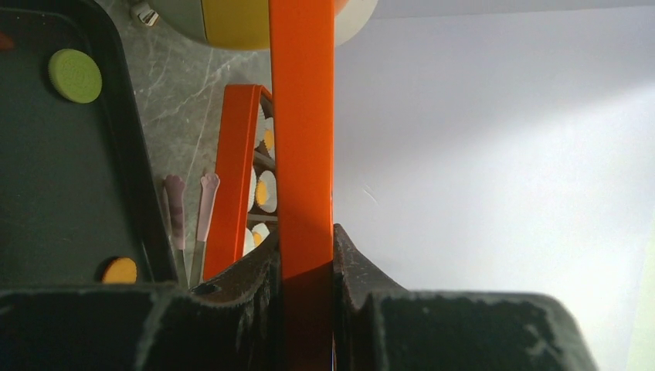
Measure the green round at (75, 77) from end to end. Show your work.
Real size: about 4.4 cm
Endpoints: (75, 49), (75, 101)
Size in the image = 101 - 49 = 52 px
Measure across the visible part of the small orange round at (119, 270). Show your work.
Real size: about 3.5 cm
Endpoints: (105, 270), (137, 270)
Size in the image = 137 - 105 = 32 px
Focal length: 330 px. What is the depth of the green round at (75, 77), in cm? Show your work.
Distance = focal length * real size / size in the image = 330 * 4.4 / 52 = 27.9 cm
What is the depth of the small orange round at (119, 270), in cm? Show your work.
Distance = focal length * real size / size in the image = 330 * 3.5 / 32 = 36.1 cm
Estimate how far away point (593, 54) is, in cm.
76.7
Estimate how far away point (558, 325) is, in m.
0.033
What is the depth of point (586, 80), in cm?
77.2
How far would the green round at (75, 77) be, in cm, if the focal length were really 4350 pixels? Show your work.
Distance = focal length * real size / size in the image = 4350 * 4.4 / 52 = 368.1 cm
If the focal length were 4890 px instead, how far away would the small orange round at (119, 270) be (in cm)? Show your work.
Distance = focal length * real size / size in the image = 4890 * 3.5 / 32 = 534.8 cm
